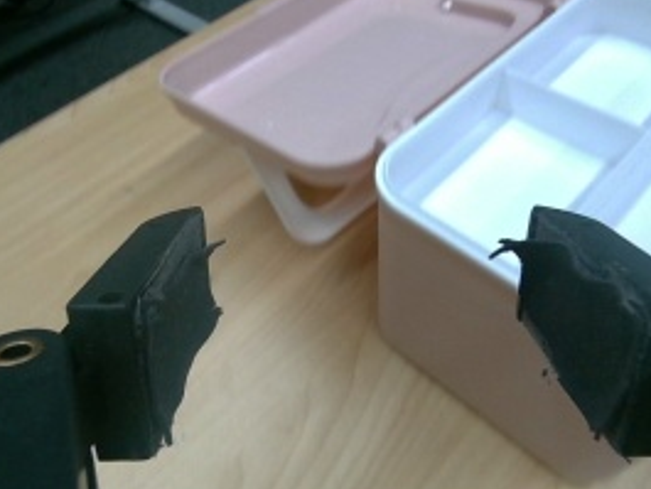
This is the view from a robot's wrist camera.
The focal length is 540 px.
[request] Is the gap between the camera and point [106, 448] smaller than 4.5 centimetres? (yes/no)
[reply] No.
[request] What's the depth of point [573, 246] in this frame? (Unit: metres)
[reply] Approx. 0.089 metres.
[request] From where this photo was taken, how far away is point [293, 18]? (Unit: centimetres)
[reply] Approx. 37.0 centimetres.
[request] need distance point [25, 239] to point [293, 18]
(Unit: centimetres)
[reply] Approx. 24.7 centimetres.
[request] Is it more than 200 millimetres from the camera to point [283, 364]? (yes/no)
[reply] Yes.
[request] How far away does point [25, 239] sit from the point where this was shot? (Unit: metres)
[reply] Approx. 0.385 metres.
